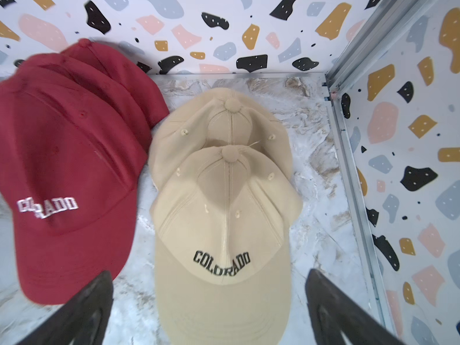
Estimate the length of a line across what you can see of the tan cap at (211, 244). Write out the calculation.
Physical size: about 18.1 cm
Endpoints: (156, 244), (288, 245)
Size in pixels = sqrt((288 - 156)^2 + (245 - 244)^2) = 132 px
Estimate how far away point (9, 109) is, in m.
0.191
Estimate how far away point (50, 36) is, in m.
0.296
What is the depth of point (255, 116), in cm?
22.1
